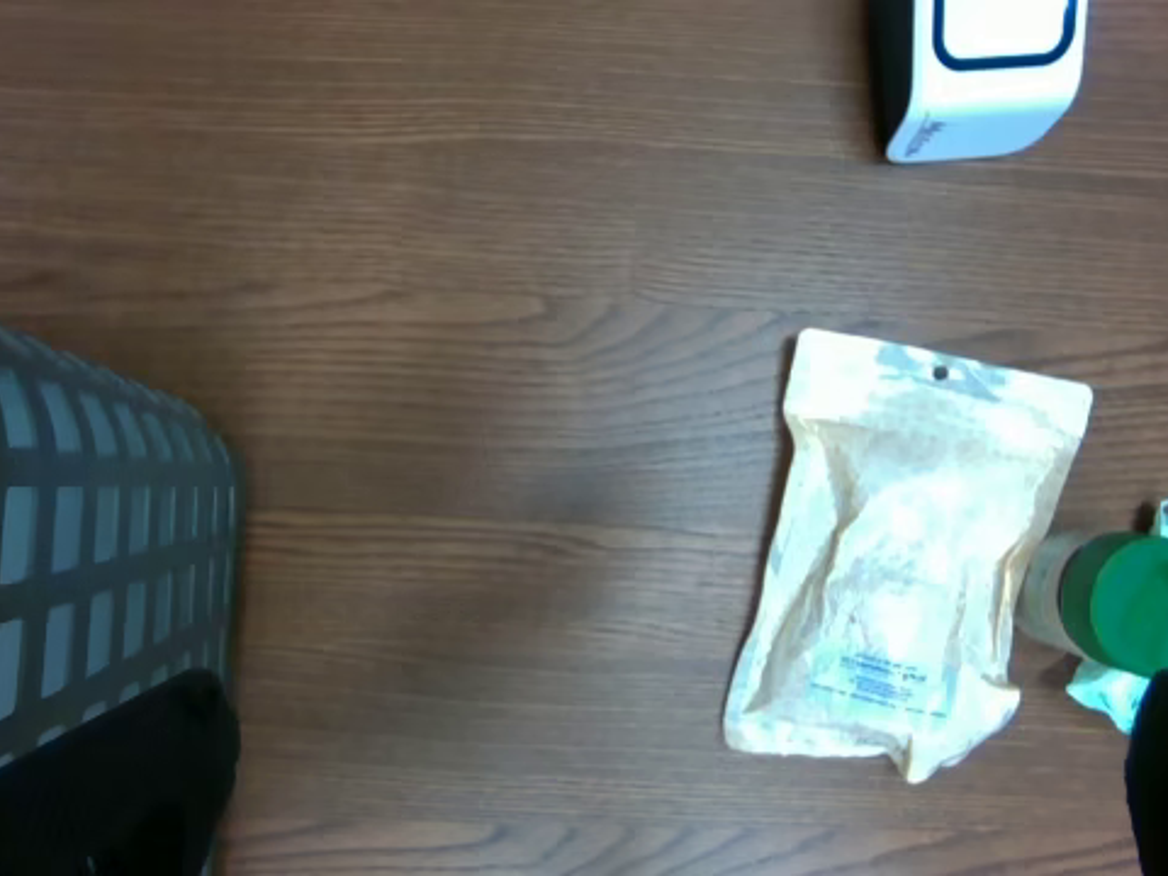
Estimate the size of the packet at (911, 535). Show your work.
Physical size ≈ 21.7 cm
Opposite edges: (867, 756), (947, 357)
Size in the image = √((947 - 867)² + (756 - 357)²) = 407 px
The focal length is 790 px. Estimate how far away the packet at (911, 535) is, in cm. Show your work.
Distance from the camera = focal length · physical size / size in the image = 790 · 21.7 / 407 = 42.1 cm
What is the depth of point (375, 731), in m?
0.418
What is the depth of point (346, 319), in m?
0.424
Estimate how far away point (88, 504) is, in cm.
24.1
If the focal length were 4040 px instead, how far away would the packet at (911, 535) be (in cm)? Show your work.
Distance from the camera = focal length · physical size / size in the image = 4040 · 21.7 / 407 = 215.4 cm
